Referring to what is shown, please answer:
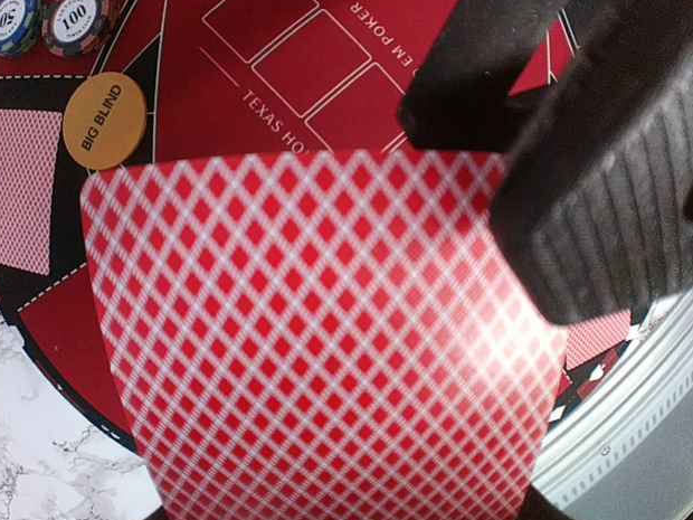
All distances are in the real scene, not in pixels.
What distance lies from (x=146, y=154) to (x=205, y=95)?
0.130 ft

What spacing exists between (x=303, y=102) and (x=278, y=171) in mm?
139

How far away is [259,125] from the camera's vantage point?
0.164 m

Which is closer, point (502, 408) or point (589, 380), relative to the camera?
point (502, 408)

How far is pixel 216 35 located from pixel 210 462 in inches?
6.93

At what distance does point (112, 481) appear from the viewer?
202 millimetres

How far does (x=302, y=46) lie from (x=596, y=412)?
0.325 meters

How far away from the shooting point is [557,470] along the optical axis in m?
0.252

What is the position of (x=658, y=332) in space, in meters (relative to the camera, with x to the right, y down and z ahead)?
(0.257, 0.058, 0.233)

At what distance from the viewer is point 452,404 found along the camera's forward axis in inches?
1.86

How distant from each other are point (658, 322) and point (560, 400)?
0.113 m

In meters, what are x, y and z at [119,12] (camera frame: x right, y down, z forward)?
(-0.114, -0.124, 0.138)

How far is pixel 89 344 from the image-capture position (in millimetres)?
176

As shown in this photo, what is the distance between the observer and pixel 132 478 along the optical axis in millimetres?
203

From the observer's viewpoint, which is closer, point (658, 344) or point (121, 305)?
point (121, 305)

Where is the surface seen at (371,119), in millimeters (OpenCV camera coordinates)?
(12, -66, 169)

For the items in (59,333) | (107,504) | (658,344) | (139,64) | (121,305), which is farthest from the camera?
(658,344)

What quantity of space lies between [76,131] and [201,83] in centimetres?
6.9

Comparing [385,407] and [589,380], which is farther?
[589,380]

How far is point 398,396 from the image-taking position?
0.152ft

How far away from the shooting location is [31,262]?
161 mm

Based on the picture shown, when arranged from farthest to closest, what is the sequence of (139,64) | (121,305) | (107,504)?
(107,504) → (139,64) → (121,305)

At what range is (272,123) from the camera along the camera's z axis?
6.47 inches
